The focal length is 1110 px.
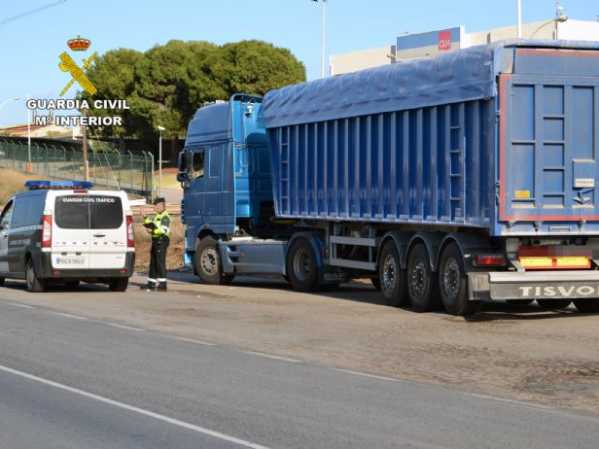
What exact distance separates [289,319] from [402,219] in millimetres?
2512

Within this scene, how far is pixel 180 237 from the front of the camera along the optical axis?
122 feet

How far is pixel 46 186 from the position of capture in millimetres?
22748

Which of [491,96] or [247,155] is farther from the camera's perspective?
[247,155]

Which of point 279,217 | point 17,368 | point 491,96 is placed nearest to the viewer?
point 17,368

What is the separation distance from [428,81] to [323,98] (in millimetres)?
3731

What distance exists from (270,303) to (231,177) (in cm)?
439

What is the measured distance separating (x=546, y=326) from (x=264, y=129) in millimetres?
9087

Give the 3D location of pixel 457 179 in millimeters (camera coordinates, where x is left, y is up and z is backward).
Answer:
(-2288, 655, -15994)

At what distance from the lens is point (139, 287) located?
23.7 meters

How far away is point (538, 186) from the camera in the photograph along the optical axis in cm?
1514

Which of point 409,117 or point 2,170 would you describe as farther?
point 2,170

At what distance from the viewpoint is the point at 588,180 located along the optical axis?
606 inches

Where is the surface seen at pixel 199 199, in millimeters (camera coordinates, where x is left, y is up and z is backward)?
(2180, 542, -24178)

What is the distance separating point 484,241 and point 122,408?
25.8ft

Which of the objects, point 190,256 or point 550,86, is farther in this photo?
point 190,256

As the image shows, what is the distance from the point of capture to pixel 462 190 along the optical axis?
1584 centimetres

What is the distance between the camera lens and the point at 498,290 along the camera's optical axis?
15.1 m

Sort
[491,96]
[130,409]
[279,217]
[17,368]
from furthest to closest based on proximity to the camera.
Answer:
[279,217] > [491,96] > [17,368] > [130,409]

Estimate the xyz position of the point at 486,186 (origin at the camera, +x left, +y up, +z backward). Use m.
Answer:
(-2.57, 0.53, -15.18)

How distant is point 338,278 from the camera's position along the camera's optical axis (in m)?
21.1

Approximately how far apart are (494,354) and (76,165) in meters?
57.0

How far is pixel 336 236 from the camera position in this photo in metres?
20.2
